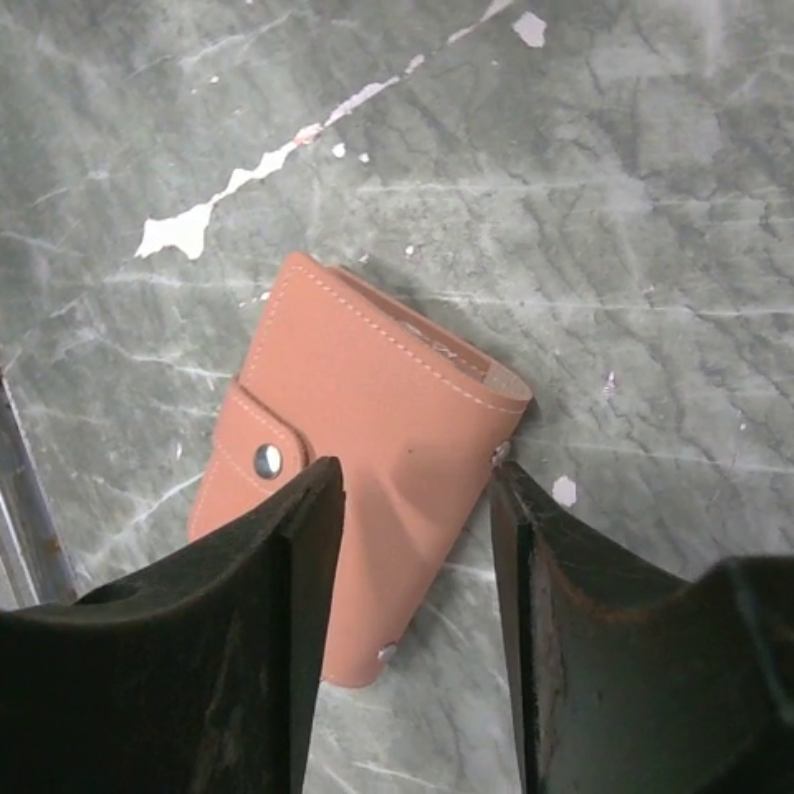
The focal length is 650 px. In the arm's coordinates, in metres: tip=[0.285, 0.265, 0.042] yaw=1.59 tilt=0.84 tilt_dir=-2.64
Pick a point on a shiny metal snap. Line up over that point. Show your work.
Shiny metal snap: pixel (268, 455)
Going straight down, the gripper lands at: (443, 458)
Error right in the picture ≈ -0.052 m
Error up in the picture ≈ -0.005 m
Picture right, in the arm's axes = (cos(yaw), sin(yaw)) = (cos(1.59), sin(1.59)) = (-0.019, 1.000)
Picture up, in the arm's axes = (-sin(yaw), cos(yaw)) = (-1.000, -0.019)
Move = error right × picture right + error up × picture up = -0.052 × (-0.019, 1.000) + (-0.005) × (-1.000, -0.019) = (0.006, -0.052) m
Goal = tip + move = (0.285, 0.265) + (0.006, -0.052) = (0.291, 0.213) m
Distance to move = √(0.006² + (-0.052)²) = 0.052 m
Lined up before the move (within 0.02 m)? 0.052 ≥ 0.02, so no
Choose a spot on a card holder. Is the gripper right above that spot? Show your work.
Card holder: pixel (349, 376)
Going straight down, the gripper lands at: (443, 458)
Error right in the picture ≈ -0.027 m
Error up in the picture ≈ 0.019 m
Picture right, in the arm's axes = (cos(yaw), sin(yaw)) = (cos(1.59), sin(1.59)) = (-0.019, 1.000)
Picture up, in the arm's axes = (-sin(yaw), cos(yaw)) = (-1.000, -0.019)
Move = error right × picture right + error up × picture up = -0.027 × (-0.019, 1.000) + 0.019 × (-1.000, -0.019) = (-0.018, -0.027) m
Goal = tip + move = (0.285, 0.265) + (-0.018, -0.027) = (0.267, 0.238) m
Distance to move = √((-0.018)² + (-0.027)²) = 0.032 m
Lined up (within 0.02 m)? 0.032 ≥ 0.02, so no
